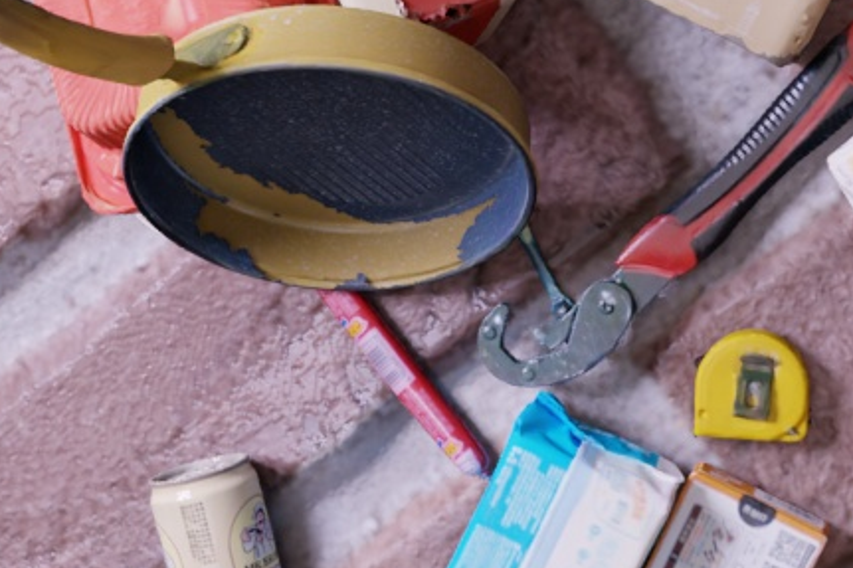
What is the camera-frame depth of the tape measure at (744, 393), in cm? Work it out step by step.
Edge pixels: (694, 385), (810, 385)
Actual size across the line of sight ≈ 5.8 cm
Size in pixels = 810 − 694 = 116 px
Focal length ≈ 1820 px
Depth = focal length × actual size ÷ size in pixels = 1820 × 5.8 ÷ 116 = 91.0 cm
